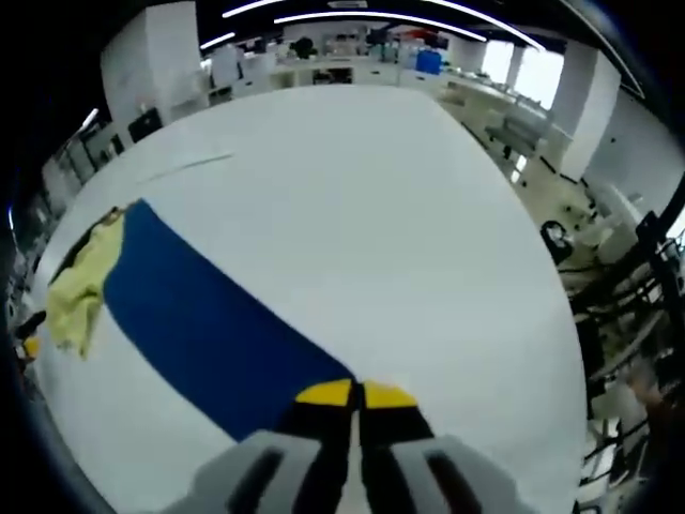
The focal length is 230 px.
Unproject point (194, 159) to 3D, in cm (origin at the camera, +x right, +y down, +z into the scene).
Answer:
(-31.2, -23.2, 32.0)

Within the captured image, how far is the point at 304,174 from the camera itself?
25.8 centimetres

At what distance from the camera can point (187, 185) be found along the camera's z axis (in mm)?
265

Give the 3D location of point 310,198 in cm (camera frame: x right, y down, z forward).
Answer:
(-4.4, -8.4, 23.1)

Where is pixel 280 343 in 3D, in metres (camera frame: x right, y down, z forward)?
(-0.050, 0.047, 0.148)

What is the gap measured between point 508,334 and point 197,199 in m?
0.386

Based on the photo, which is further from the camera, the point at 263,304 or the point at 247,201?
the point at 247,201

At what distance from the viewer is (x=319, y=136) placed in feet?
1.063

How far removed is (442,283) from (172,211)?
34.6 cm

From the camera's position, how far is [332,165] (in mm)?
269

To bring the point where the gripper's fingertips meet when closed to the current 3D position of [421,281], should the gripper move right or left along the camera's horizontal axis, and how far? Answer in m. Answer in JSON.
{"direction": "right", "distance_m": 0.045}

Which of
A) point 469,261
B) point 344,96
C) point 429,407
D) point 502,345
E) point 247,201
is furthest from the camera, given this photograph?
point 344,96

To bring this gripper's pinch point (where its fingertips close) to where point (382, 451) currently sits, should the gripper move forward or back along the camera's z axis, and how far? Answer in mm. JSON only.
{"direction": "back", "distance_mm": 73}

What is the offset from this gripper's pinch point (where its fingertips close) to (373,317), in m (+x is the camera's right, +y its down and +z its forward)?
(0.004, -0.025, 0.034)

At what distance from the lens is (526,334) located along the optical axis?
150 mm

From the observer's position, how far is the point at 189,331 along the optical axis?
146 mm

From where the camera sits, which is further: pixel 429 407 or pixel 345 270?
pixel 345 270

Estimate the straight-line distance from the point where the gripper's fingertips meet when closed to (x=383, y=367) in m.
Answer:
0.018

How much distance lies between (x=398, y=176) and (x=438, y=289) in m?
0.159

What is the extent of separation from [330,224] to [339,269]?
2.07 inches

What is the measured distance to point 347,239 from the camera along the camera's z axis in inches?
7.87

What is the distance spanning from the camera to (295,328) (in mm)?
156

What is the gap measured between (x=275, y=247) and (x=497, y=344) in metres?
0.207

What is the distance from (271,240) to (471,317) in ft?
0.615

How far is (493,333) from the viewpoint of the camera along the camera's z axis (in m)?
0.152

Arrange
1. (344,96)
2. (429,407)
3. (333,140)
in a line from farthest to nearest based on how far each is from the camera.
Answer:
(344,96) → (333,140) → (429,407)

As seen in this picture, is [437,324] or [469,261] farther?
[469,261]
